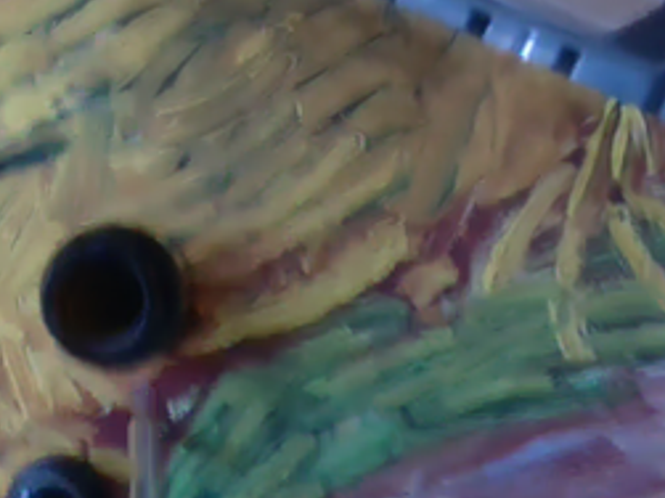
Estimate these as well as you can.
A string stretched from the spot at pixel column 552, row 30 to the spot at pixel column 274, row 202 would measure 134 mm.
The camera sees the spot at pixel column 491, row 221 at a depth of 517 mm.
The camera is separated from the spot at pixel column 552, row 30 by 517 mm.
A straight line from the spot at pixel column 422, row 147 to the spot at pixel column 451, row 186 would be 21 mm long.
